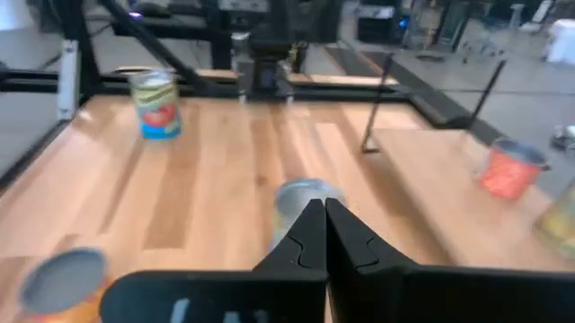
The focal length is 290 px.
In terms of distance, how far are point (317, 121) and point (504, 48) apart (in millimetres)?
5140

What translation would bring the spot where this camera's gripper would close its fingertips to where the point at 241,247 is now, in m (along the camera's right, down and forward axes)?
(-0.069, 0.080, 0.232)

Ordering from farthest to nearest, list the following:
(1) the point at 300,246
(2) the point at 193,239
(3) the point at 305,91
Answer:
1. (3) the point at 305,91
2. (2) the point at 193,239
3. (1) the point at 300,246

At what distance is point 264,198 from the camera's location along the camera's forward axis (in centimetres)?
41.2

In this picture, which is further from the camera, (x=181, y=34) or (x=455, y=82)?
(x=455, y=82)

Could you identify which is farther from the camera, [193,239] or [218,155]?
[218,155]

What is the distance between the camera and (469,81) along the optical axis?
355.5cm

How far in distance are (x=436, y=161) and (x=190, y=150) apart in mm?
398

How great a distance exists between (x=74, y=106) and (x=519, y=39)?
18.711ft

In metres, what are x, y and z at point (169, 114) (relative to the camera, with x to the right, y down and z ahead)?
(-0.203, -0.081, 0.483)

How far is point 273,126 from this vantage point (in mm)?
578

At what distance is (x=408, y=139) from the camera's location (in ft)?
1.65

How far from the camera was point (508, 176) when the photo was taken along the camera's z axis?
381 millimetres

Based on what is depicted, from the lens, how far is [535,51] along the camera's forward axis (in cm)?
433.2

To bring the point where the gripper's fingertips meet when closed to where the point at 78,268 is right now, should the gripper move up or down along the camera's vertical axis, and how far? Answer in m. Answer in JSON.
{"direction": "down", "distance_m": 0.081}

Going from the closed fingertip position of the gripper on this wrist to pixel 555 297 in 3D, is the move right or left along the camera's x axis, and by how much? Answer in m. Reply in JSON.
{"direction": "right", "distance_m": 0.022}

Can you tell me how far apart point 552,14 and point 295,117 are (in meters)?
5.51

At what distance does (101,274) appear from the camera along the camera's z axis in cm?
26.4

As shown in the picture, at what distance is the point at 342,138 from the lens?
1.873ft

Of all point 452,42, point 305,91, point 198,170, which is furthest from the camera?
point 452,42

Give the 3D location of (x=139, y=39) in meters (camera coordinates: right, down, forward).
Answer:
(-0.306, -0.248, 0.582)

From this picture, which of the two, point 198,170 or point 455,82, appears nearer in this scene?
point 198,170

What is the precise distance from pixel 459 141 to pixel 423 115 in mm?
193

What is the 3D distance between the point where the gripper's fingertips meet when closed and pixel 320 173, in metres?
0.36

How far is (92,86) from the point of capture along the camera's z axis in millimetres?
592

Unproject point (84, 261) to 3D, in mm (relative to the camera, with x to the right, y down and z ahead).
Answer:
(-197, 94, 274)

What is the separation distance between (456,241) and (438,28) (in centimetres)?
458.7
